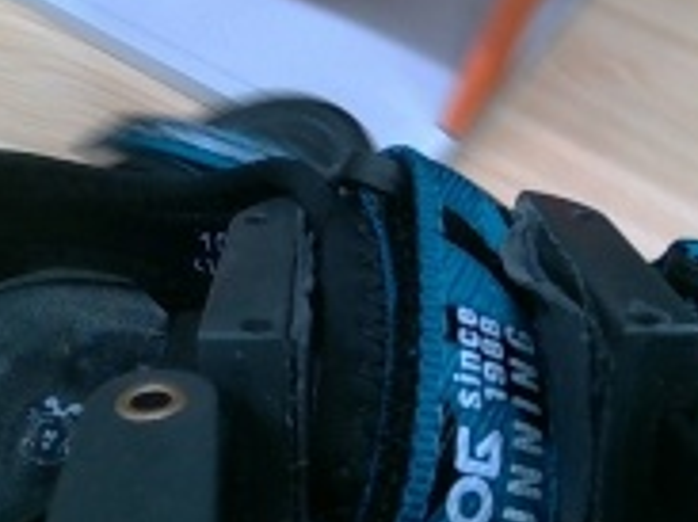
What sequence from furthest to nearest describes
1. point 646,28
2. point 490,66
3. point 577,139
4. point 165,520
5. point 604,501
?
point 646,28 → point 577,139 → point 490,66 → point 604,501 → point 165,520

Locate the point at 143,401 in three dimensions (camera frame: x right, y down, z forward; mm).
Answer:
(-17, 12, 71)

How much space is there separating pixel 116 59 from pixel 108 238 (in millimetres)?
220

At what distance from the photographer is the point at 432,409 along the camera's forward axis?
3.41 inches

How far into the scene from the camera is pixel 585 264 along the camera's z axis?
88 mm

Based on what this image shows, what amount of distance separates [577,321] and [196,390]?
38 millimetres

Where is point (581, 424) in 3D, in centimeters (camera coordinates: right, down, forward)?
(2.3, 1.6, 8.3)

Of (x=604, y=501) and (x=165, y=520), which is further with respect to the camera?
(x=604, y=501)

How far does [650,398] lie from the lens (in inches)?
3.07

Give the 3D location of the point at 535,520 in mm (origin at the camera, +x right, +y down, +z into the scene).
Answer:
(19, 26, 87)

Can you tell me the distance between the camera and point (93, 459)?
0.208ft

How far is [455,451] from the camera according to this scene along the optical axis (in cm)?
8.6

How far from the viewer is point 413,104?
12.27 inches

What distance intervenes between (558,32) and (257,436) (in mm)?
310

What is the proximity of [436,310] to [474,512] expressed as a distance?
0.021 meters

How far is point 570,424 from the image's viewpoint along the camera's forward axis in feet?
0.281

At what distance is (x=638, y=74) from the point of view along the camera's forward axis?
1.095ft

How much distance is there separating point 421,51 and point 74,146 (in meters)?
0.141

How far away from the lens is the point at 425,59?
1.063 feet

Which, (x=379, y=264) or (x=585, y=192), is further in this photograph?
(x=585, y=192)

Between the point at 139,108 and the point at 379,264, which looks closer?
the point at 379,264

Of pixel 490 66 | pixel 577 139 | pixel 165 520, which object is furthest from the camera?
pixel 577 139
